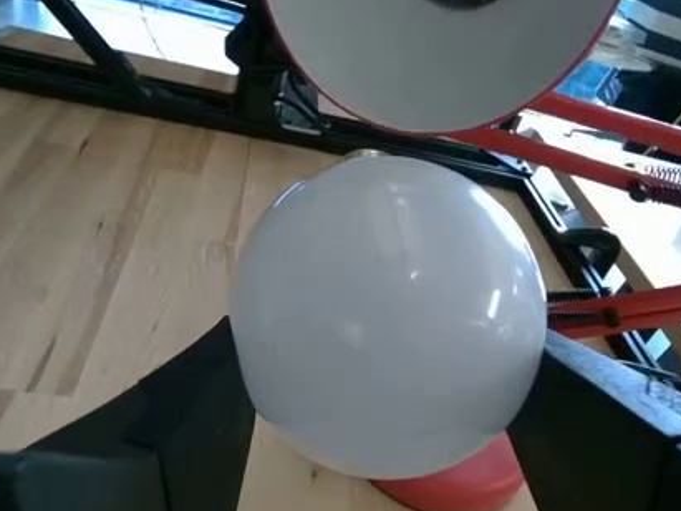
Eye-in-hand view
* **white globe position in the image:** (388,324)
